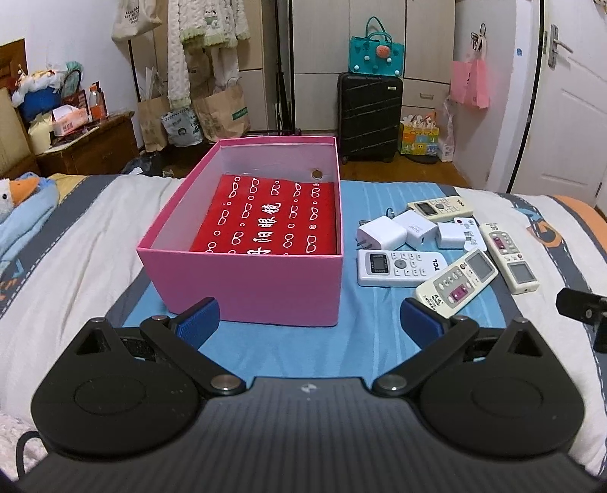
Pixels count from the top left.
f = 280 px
[request] Work out how far the red printed sheet @ <266, 224> is from the camera's viewpoint.
a: 14 cm
b: 42 cm
c: 74 cm
d: 24 cm
[reply] b
[request] Work out how far the TCL remote @ <402, 267> is from the camera's viewpoint.
a: 17 cm
b: 4 cm
c: 35 cm
d: 8 cm
[reply] c
[request] Work out how far the open pink box @ <247, 288> is from the camera's viewpoint.
a: 27 cm
b: 53 cm
[reply] a
[request] Work out how far the wooden nightstand @ <87, 152> is from the camera's viewpoint.
a: 39 cm
b: 80 cm
[reply] b
